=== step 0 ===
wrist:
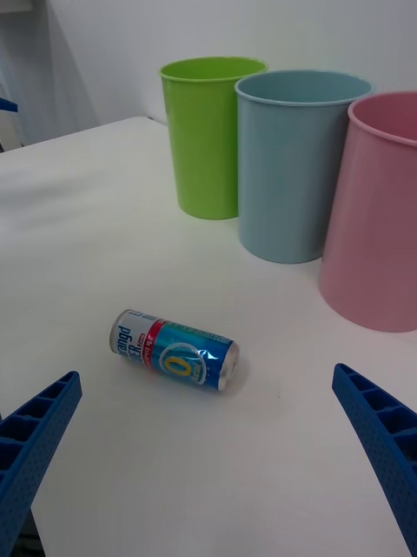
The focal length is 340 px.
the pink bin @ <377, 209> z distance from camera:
32.0 centimetres
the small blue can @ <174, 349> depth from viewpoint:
34.6 centimetres
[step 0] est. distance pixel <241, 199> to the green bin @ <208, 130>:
11.1 centimetres
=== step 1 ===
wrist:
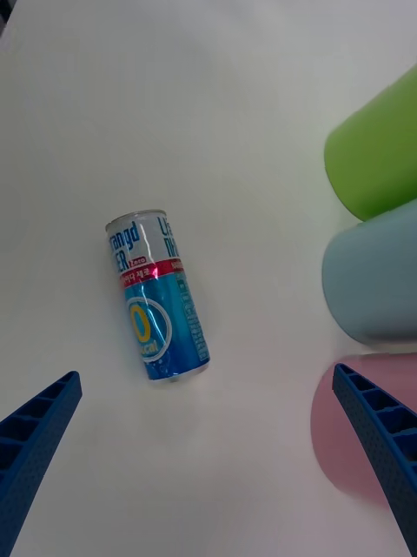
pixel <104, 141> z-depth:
31.6 centimetres
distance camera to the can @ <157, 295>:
25.9 centimetres
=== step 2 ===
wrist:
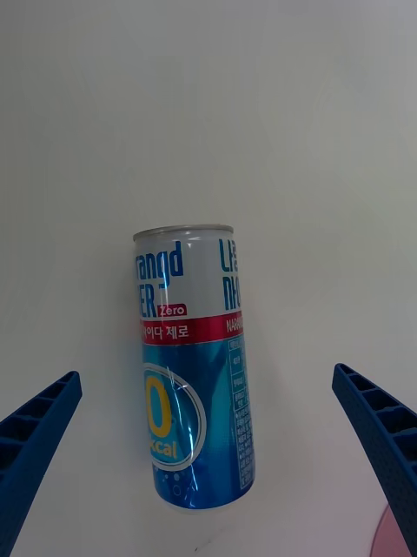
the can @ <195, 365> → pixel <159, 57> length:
18.3 centimetres
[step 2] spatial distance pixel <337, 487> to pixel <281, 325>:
12.6 centimetres
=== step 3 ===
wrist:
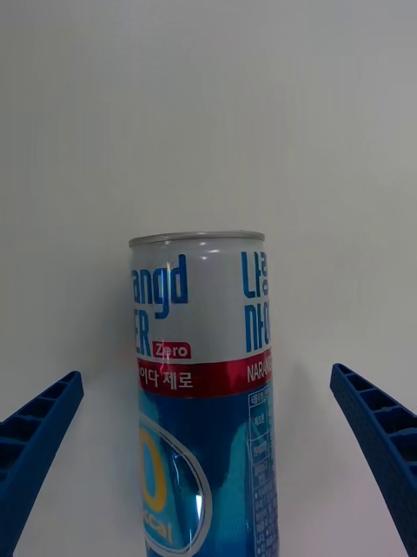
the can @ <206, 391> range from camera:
11.2 centimetres
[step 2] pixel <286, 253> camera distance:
23.3 centimetres
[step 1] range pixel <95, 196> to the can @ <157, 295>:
11.4 centimetres
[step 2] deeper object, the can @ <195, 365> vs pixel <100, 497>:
Pixel <100, 497>
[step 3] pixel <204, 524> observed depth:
11.3 centimetres
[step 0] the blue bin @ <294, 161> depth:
39.7 centimetres
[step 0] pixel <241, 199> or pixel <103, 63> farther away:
Pixel <103, 63>
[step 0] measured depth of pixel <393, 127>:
37.8 centimetres
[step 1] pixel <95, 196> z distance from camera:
30.2 centimetres
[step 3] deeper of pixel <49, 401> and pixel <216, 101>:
Pixel <216, 101>
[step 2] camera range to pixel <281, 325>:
23.0 centimetres
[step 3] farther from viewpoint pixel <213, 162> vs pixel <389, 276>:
Pixel <389, 276>
